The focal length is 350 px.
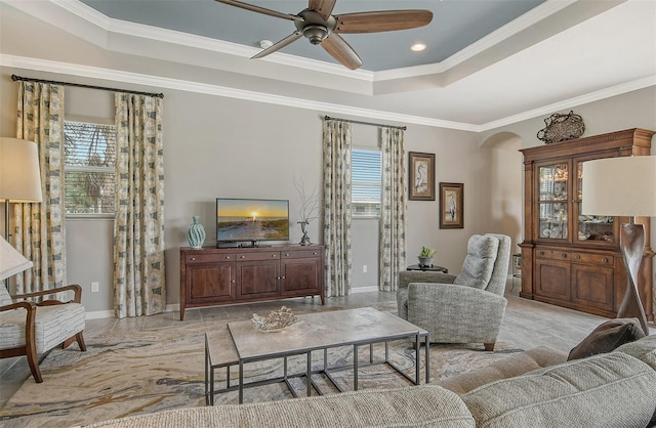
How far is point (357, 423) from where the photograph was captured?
2.06 ft

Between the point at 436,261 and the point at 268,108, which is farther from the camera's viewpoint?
the point at 436,261

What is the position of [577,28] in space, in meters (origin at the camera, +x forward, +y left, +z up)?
(3.05, -2.20, 1.64)

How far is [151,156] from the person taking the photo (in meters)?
4.25

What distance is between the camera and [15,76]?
3.73m

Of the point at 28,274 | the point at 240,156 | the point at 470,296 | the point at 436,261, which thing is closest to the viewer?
the point at 470,296

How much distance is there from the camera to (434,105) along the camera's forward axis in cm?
532

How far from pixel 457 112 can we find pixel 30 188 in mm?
5563

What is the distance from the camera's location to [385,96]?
16.1 feet

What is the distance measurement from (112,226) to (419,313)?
3.68m

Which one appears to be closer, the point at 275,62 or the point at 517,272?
the point at 275,62

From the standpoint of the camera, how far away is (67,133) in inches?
159

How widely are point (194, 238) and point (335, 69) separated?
285 centimetres

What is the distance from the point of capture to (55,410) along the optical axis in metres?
2.19

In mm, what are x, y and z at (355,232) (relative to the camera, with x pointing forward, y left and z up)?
(5570, -437, -305)

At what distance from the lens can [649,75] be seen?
4.03m

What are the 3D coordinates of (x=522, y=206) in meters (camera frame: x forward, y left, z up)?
(6.96, -3.91, 0.15)

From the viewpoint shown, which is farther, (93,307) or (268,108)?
(268,108)

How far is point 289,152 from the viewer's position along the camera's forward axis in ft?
16.8

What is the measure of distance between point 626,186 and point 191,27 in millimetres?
4035

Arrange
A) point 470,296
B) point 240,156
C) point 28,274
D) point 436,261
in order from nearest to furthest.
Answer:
point 470,296 < point 28,274 < point 240,156 < point 436,261

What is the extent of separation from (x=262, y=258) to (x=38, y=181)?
2370 mm

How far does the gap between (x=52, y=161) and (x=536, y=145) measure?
21.6ft
